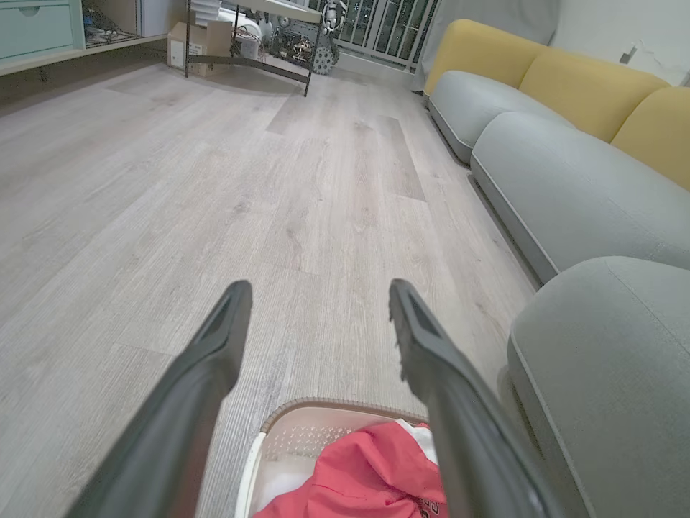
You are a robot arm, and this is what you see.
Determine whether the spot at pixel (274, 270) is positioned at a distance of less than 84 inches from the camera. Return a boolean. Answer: true
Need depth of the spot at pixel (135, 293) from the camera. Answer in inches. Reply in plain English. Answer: The camera sees the spot at pixel (135, 293) at a depth of 27 inches.
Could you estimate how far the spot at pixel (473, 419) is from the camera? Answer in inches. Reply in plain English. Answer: The distance from the camera to the spot at pixel (473, 419) is 3 inches.
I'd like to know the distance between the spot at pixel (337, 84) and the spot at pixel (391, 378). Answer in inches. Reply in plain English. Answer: The straight-line distance between the spot at pixel (337, 84) and the spot at pixel (391, 378) is 105 inches.
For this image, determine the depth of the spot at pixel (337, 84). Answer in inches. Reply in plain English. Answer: Looking through the camera, the spot at pixel (337, 84) is about 110 inches away.
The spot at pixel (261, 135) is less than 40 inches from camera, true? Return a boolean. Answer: false
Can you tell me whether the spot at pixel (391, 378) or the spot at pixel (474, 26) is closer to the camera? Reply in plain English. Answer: Between the spot at pixel (391, 378) and the spot at pixel (474, 26), the lens is nearest to the spot at pixel (391, 378).
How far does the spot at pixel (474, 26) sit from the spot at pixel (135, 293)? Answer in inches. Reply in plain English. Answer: The spot at pixel (135, 293) and the spot at pixel (474, 26) are 115 inches apart.
